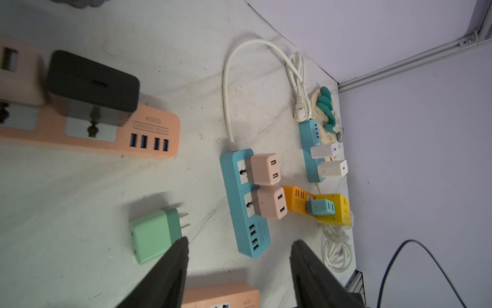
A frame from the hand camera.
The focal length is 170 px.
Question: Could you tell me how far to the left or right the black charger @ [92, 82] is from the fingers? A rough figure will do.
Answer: left 101 millimetres

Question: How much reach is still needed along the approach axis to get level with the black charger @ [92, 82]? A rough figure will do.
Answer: roughly 62 millimetres

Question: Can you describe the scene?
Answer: Several colourful power strips and plug adapters are spread over a pale, speckled surface. Some adapters are plugged in, while a green one lies loose. White cables are bundled near a plain wall, and dark gripper fingers show at the bottom edge.

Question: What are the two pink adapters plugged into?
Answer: The blue power strip.

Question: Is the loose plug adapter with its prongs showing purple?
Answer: No, it's green.

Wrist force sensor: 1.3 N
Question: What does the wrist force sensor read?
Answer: The wrist force sensor reads 1.3 N.

